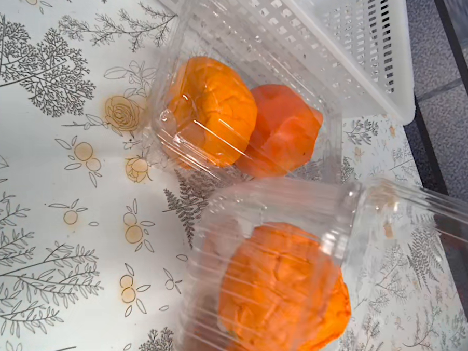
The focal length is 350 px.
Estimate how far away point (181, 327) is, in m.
0.224
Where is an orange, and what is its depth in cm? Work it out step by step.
Location: (212, 106)
Edges: (210, 163), (213, 59)
Size in the image = sqrt((213 - 210)**2 + (163 - 59)**2) = 104 px
True size ~ 6.8 cm
Distance = focal length * true size / size in the image = 350 * 6.8 / 104 = 22.9 cm
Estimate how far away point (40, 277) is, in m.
0.194
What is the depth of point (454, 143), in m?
0.601
